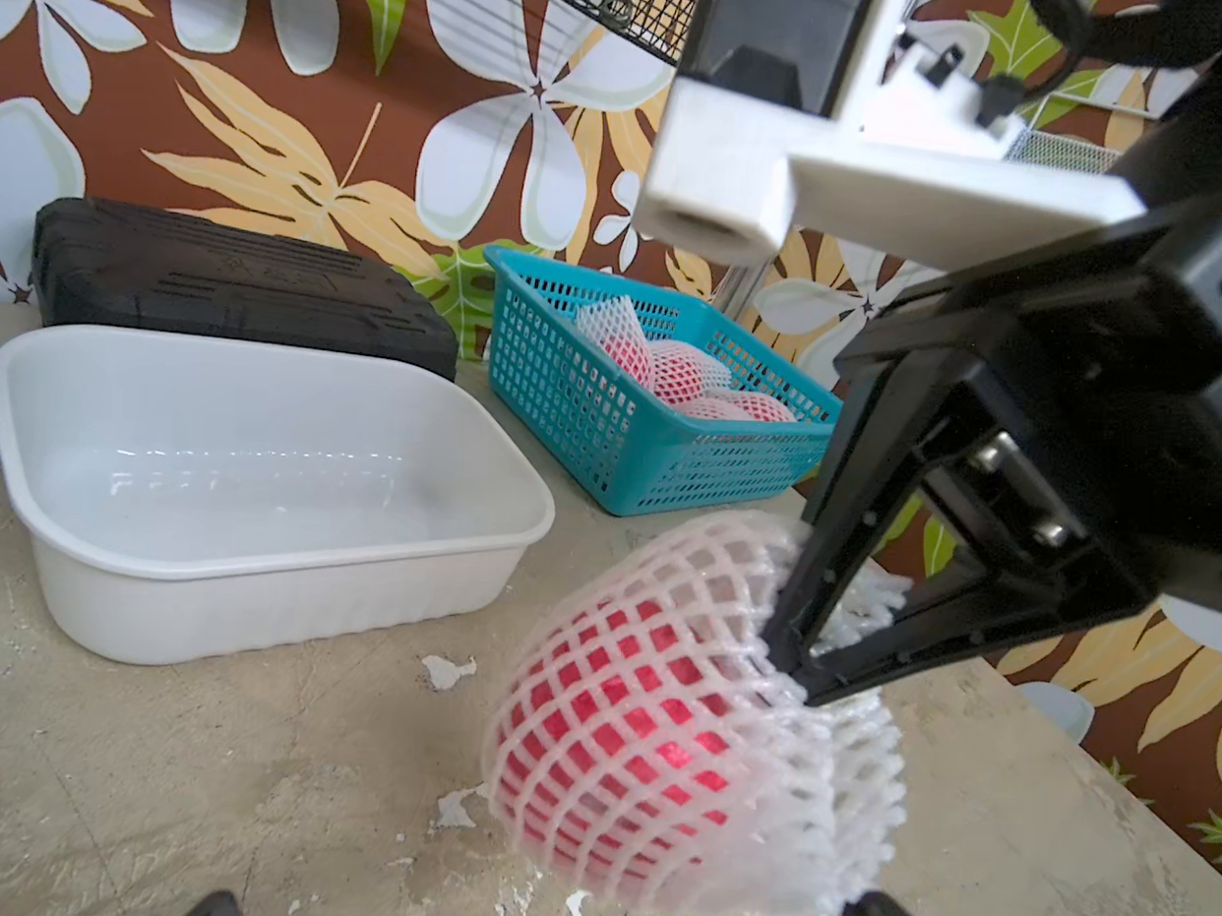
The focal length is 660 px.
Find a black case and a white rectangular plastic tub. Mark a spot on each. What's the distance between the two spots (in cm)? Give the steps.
Black case: at (128, 267), depth ≈ 36.2 cm
White rectangular plastic tub: at (252, 493), depth ≈ 36.9 cm
Gap across the image ≈ 13.2 cm
Depth gap = 36.9 - 36.2 = 0.7 cm
Total distance = √(gap across the image² + depth gap²) = √(13.2² + 0.7²) = 13.2 cm
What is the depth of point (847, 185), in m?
0.126
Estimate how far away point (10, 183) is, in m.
0.407
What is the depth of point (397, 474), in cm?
43.6
